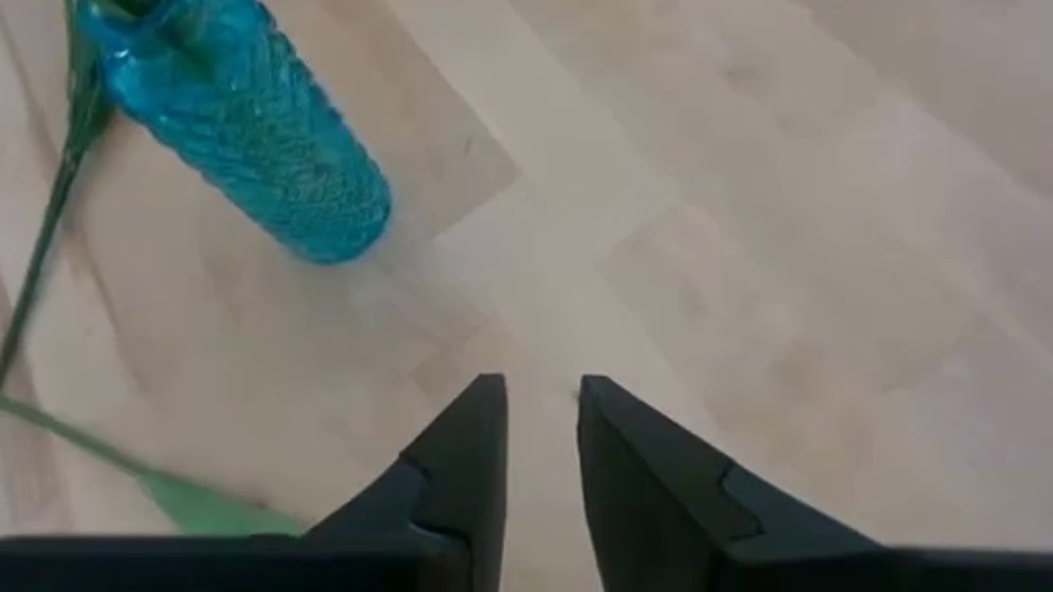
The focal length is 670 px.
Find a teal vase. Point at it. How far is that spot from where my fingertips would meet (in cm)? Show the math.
Where the fingertips would meet: at (550, 398), depth: about 10.9 cm
Teal vase: at (204, 72), depth: about 18.8 cm
Ahead = object depth - fingertip depth = 18.8 - 10.9 = 7.9 cm
Right of the fingertips: about -9.0 cm
Down from the fingertips: about -7.8 cm
Total distance = sqrt(ahead^2 + right^2 + down^2) = sqrt(7.9^2 + (-9.0)^2 + (-7.8)^2) = 14.3 cm
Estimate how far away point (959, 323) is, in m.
0.228
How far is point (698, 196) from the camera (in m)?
0.266
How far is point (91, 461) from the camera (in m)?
0.281
